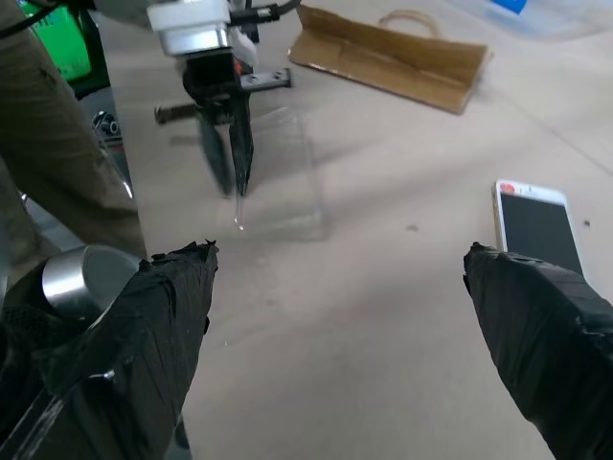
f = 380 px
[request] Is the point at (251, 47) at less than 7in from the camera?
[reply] no
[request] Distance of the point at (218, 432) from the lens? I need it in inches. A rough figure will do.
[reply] roughly 7in
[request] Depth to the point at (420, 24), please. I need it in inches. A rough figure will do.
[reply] roughly 19in
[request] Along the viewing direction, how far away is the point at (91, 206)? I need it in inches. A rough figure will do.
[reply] roughly 35in
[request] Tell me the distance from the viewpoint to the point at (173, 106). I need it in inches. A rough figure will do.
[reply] roughly 14in
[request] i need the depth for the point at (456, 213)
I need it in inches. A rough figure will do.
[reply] roughly 11in
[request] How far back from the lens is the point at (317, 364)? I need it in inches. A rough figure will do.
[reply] roughly 8in
